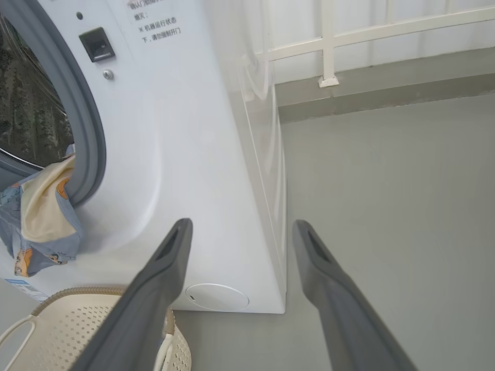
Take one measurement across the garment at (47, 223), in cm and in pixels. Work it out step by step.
Physical size: about 13.3 cm
Edges: (27, 177), (65, 263)
Size in pixels = sqrt((65 - 27)^2 + (263 - 177)^2) = 94 px
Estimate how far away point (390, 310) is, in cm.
40.5
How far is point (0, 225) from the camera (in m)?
0.33
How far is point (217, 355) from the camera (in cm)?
42.4
